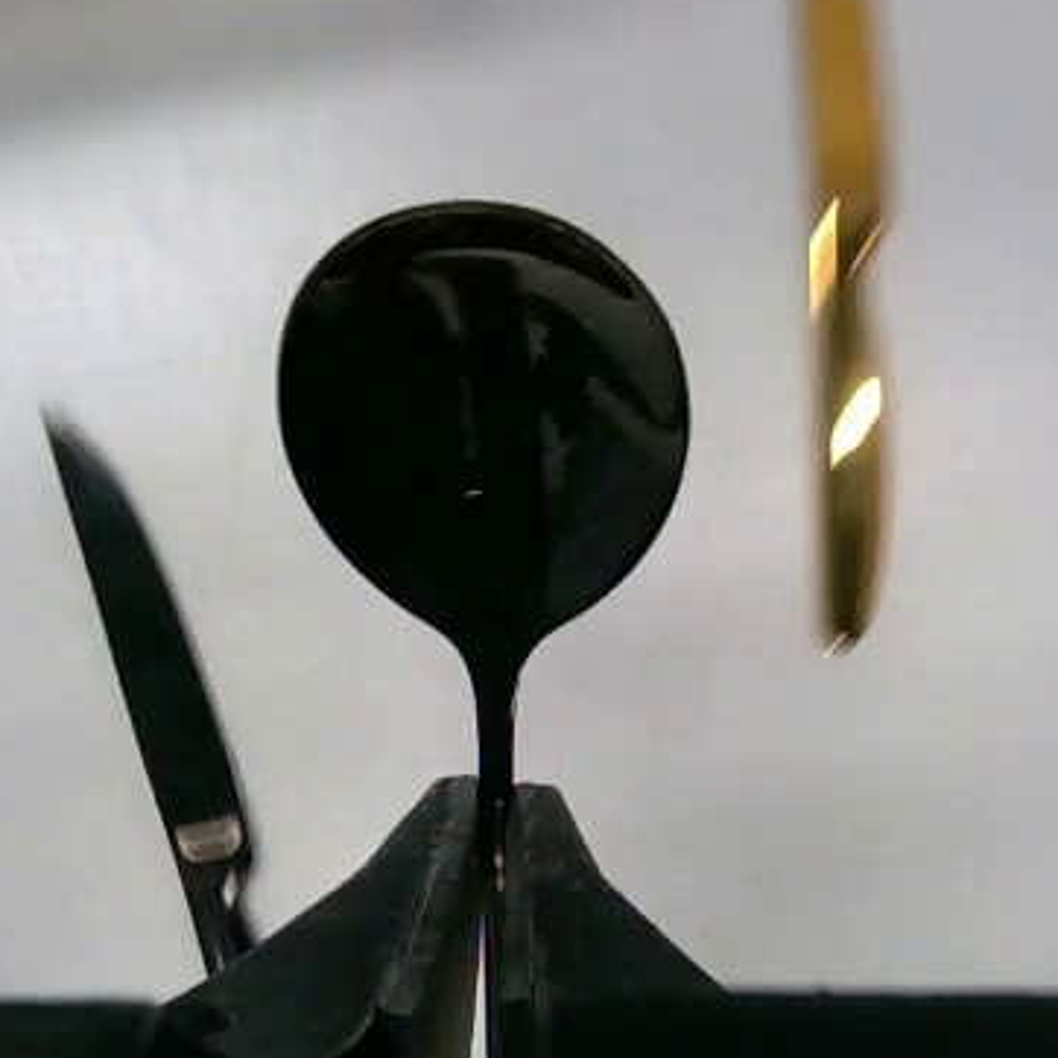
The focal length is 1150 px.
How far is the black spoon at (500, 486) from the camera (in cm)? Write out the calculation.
Physical size: about 3.7 cm
Edge pixels: (354, 566), (686, 387)
Size in the image = sqrt((686 - 354)^2 + (566 - 387)^2) = 377 px
Distance from the camera = focal length * physical size / size in the image = 1150 * 3.7 / 377 = 11.3 cm
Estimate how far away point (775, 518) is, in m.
0.30
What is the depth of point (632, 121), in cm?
28.4
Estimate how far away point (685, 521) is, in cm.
29.6
